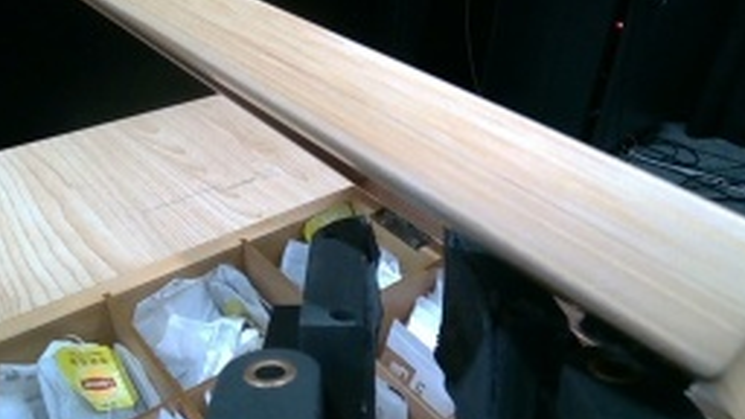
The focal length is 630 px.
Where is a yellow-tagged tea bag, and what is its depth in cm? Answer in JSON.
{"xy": [91, 365], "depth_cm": 25.6}
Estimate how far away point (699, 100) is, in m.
1.980
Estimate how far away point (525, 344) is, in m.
0.080
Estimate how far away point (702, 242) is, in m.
0.061
